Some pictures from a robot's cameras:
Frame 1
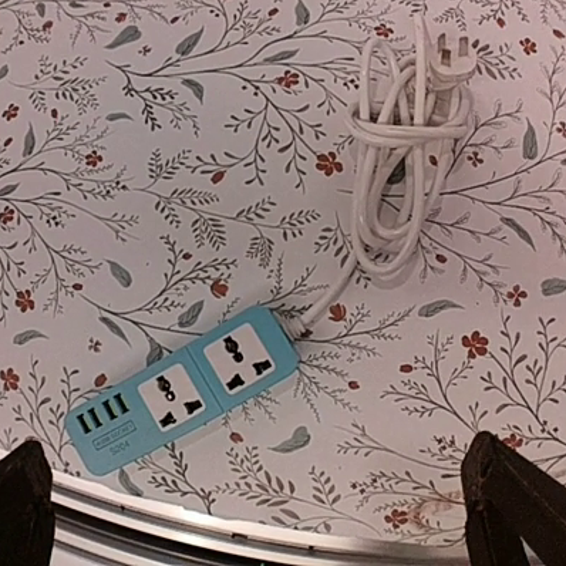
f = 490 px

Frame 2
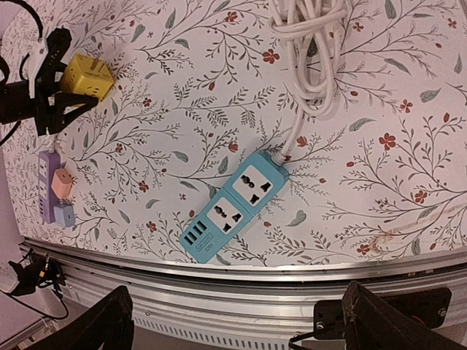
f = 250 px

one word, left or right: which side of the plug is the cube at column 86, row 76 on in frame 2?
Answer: left
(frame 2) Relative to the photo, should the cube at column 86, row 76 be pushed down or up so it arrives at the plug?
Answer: down
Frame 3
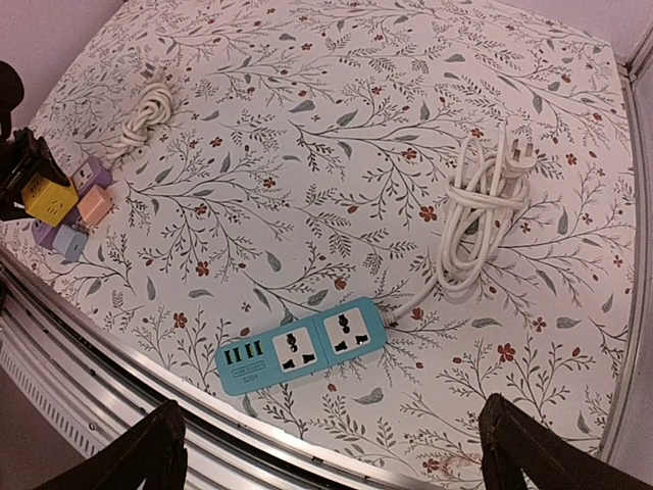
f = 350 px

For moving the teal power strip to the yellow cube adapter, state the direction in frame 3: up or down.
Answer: up
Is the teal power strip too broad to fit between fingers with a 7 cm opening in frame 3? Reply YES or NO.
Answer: NO
